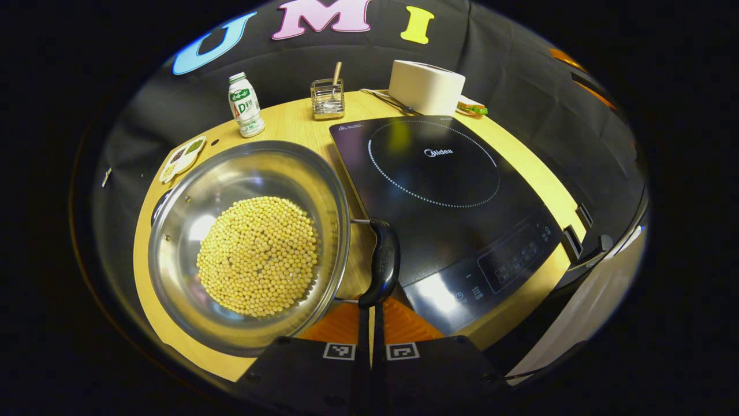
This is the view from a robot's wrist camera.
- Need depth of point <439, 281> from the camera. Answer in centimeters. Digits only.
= 14.0
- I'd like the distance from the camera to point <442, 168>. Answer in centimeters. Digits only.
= 21.7
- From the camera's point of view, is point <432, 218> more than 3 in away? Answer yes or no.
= yes
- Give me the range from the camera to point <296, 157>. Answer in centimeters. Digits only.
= 19.4
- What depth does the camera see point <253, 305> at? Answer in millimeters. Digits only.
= 141
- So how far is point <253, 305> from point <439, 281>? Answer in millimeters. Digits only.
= 188
